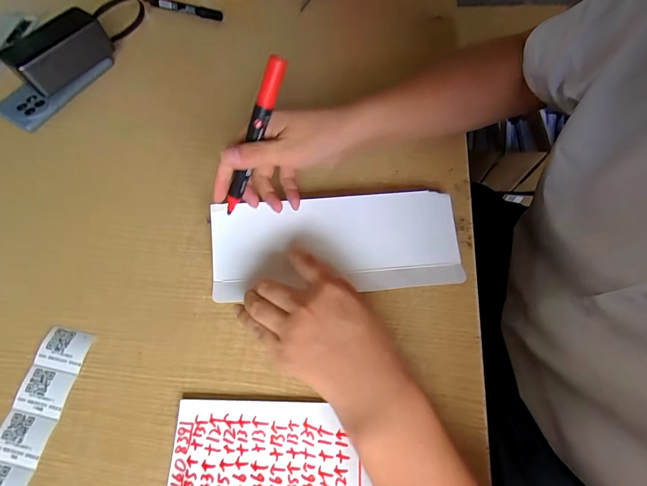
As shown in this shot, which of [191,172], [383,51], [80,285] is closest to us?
[80,285]

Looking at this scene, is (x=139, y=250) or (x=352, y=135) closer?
(x=352, y=135)

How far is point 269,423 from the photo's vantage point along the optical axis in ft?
1.035

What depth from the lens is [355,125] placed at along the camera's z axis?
1.064 feet

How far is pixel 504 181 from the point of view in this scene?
107.6 centimetres

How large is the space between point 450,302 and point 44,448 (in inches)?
17.09

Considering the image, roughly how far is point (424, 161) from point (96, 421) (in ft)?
1.564

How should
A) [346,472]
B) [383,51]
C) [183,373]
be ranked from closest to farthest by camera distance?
[346,472] → [183,373] → [383,51]

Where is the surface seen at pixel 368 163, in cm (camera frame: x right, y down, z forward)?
(5.9, -10.5, 42.3)

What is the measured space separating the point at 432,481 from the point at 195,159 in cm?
43.1

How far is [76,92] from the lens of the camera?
484 millimetres

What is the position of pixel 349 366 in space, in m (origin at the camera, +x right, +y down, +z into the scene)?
(0.021, 0.100, 0.260)

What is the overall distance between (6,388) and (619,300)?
0.591m

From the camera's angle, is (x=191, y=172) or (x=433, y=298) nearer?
(x=433, y=298)

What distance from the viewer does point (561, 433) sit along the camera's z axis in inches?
13.28

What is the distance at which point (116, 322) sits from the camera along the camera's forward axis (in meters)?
0.355

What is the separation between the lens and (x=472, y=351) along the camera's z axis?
342 mm

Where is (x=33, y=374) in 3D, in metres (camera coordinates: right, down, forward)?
(-0.298, 0.136, 0.331)

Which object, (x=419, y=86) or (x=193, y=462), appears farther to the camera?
(x=419, y=86)

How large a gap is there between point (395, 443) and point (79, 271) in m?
0.388

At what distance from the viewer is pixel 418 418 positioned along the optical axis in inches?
9.71

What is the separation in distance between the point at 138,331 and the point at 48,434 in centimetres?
11.9

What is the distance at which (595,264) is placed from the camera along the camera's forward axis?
0.307 m
